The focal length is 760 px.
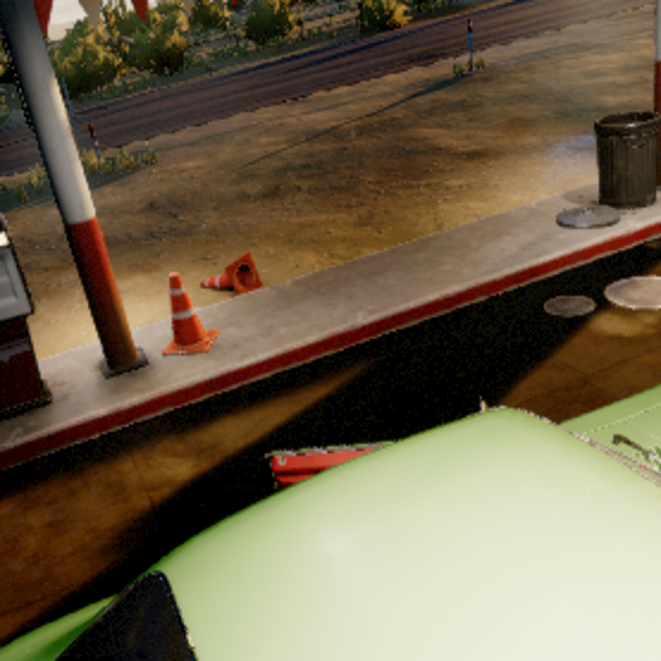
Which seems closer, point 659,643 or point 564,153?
point 659,643

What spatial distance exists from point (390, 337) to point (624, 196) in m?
3.22

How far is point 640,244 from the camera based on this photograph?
790 centimetres

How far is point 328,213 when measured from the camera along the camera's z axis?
10328 mm

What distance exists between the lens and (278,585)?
2.28m

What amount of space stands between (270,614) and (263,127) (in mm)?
14072

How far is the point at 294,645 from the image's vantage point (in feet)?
6.80

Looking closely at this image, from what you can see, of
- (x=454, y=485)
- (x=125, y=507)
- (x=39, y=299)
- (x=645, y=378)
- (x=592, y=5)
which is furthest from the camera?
(x=592, y=5)

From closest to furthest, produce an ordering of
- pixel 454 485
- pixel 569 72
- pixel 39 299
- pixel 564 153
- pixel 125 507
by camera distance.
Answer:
pixel 454 485 < pixel 125 507 < pixel 39 299 < pixel 564 153 < pixel 569 72

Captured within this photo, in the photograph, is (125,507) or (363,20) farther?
(363,20)

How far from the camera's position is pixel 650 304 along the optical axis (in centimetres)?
670

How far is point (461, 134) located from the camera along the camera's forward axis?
498 inches

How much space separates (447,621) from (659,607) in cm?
54

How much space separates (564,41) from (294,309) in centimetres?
1429

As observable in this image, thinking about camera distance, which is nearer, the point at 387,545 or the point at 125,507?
the point at 387,545

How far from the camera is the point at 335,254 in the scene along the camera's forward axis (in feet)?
29.4

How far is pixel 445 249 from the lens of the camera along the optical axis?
318 inches

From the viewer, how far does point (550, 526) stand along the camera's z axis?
232 centimetres

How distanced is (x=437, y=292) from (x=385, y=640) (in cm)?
530

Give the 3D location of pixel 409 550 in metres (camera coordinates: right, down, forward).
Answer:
(0.23, 0.65, 2.30)

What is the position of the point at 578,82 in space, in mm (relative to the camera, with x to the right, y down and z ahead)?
(4556, -4603, 14359)

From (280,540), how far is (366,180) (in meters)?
9.39

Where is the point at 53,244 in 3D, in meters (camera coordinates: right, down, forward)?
(-4.04, -1.25, 10.86)
